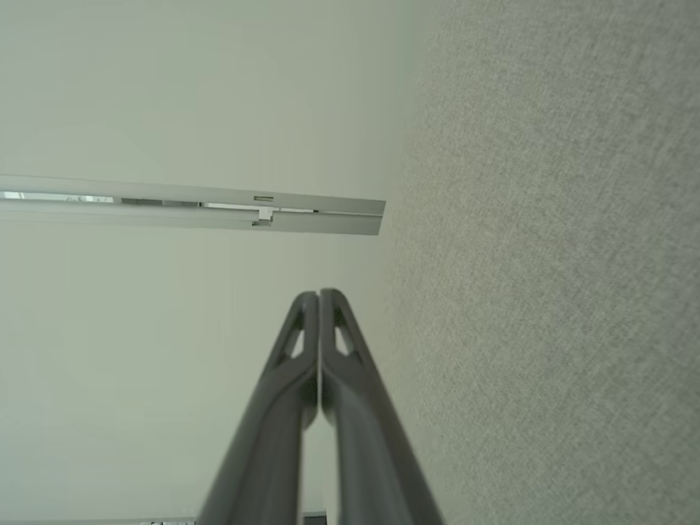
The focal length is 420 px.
Of the spot at pixel (350,148) and the spot at pixel (602,23), the more remote from the camera is the spot at pixel (350,148).
The z-distance from the camera to the spot at pixel (141,513) is one thousand one hundred sixty-two millimetres.
The spot at pixel (53,205) is more remote from the camera than the spot at pixel (547,369) by five hundred two millimetres.
Along the camera's viewing axis, the spot at pixel (80,480) is one thousand fifty-eight millimetres out.
